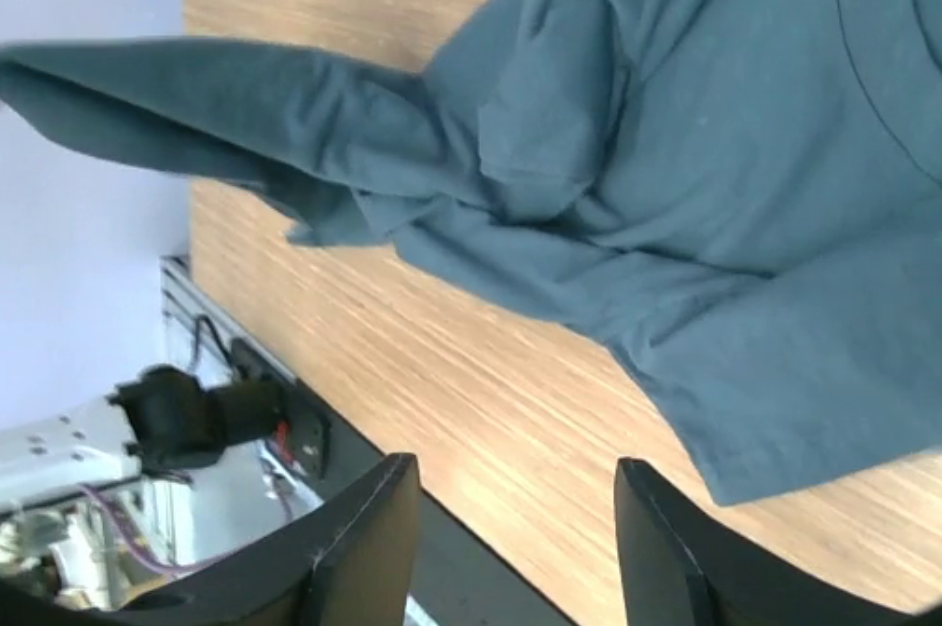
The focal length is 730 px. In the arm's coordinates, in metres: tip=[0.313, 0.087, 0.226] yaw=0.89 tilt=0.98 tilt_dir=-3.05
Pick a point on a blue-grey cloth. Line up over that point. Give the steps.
Blue-grey cloth: at (704, 151)
Going straight down, the gripper lands at: (899, 338)
Gap right in the image ≈ -0.096 m
Gap up in the image ≈ 0.075 m
Image right, in the arm's axes = (cos(yaw), sin(yaw)) = (cos(0.89), sin(0.89)) = (0.629, 0.777)
Image up, in the arm's axes = (-sin(yaw), cos(yaw)) = (-0.777, 0.629)
Move = gap right × image right + gap up × image up = -0.096 × (0.629, 0.777) + 0.075 × (-0.777, 0.629) = (-0.119, -0.027) m
Target = tip + move = (0.313, 0.087) + (-0.119, -0.027) = (0.194, 0.060) m
Length of the move = √((-0.119)² + (-0.027)²) = 0.122 m
Lined up already (within 0.02 m)? 0.122 ≥ 0.02, so no
